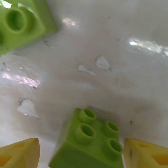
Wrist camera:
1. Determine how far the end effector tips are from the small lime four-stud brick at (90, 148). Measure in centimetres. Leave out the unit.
2.5
